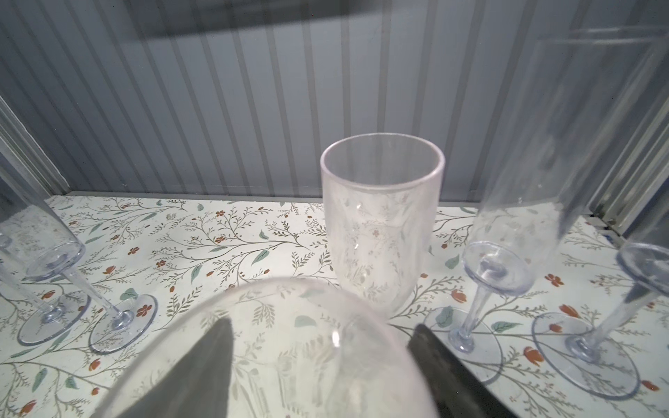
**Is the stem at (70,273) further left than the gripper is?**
yep

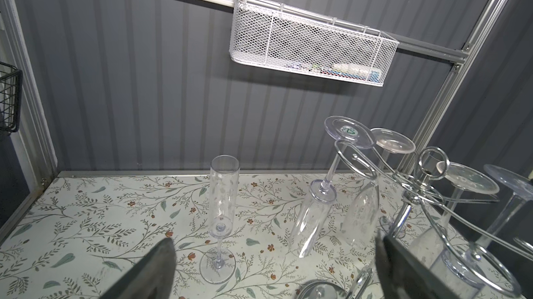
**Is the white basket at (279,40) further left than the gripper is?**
nope

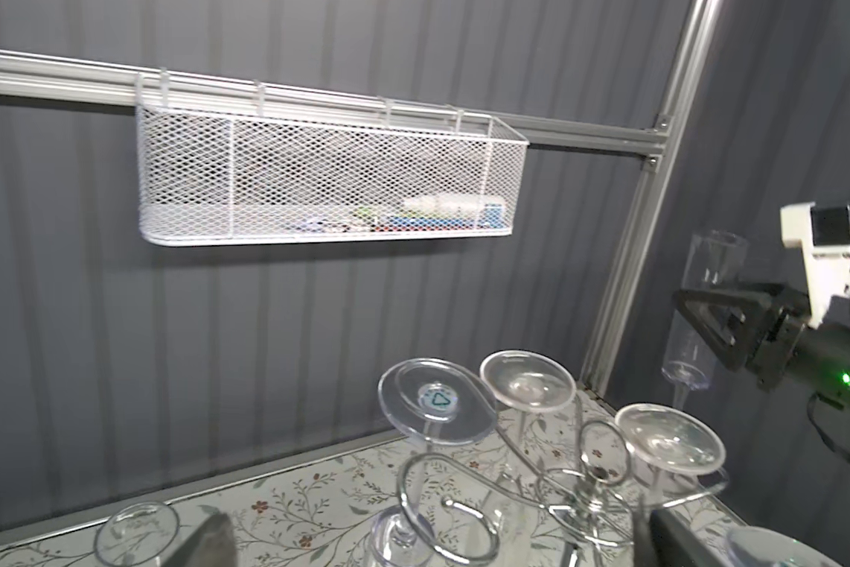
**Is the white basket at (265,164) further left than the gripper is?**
yep

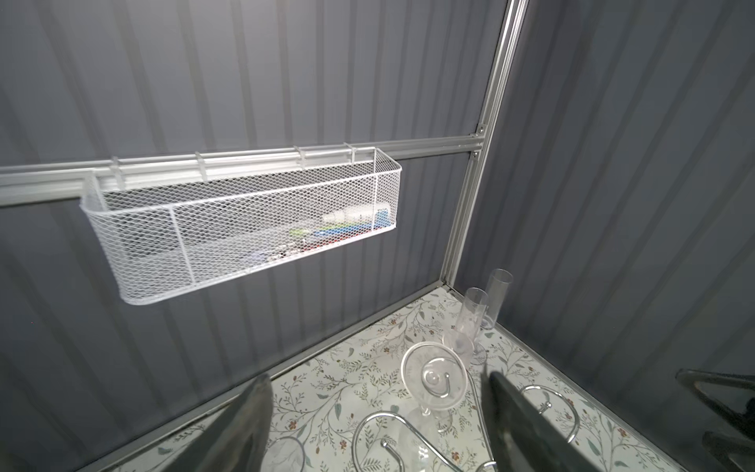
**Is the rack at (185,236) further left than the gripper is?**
yep

